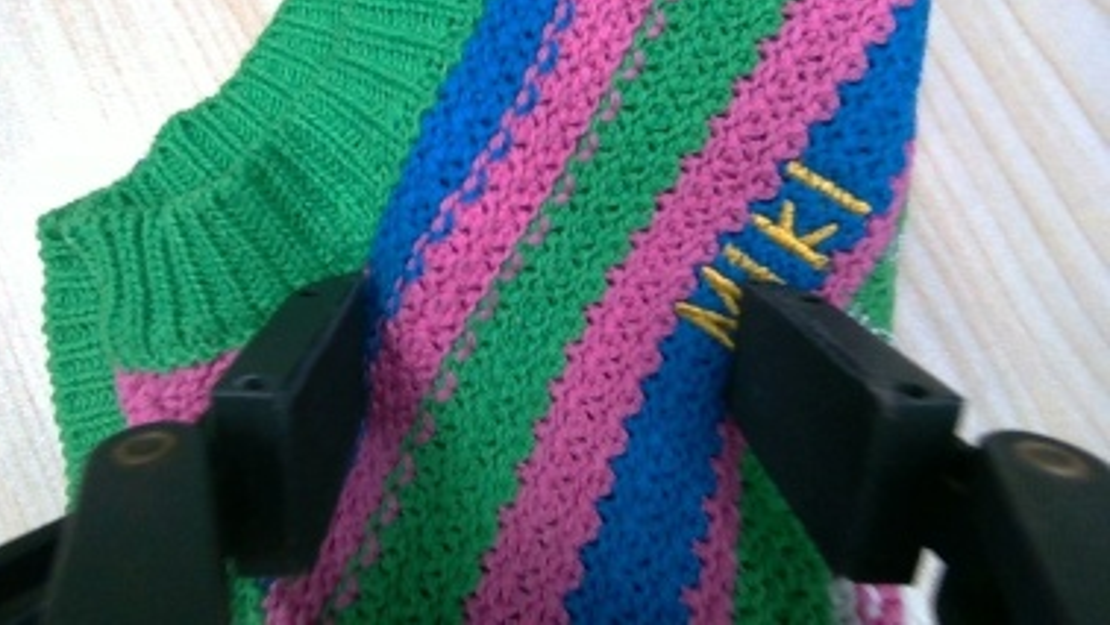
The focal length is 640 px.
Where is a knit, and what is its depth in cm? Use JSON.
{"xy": [588, 133], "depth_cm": 8.6}
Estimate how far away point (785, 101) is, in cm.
8.3
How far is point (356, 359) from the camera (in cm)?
8.2
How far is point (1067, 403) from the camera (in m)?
0.11
